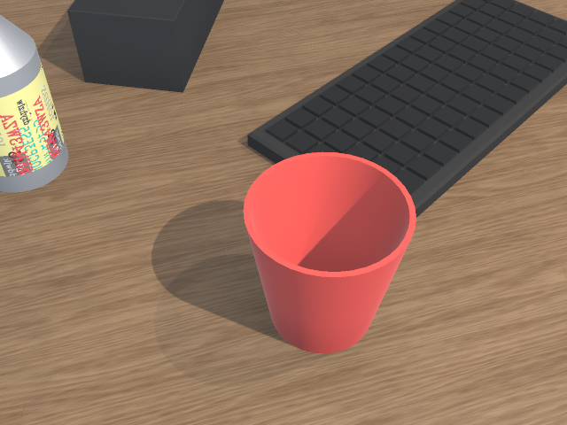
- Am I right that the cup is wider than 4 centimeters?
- yes
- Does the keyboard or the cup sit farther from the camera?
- the keyboard
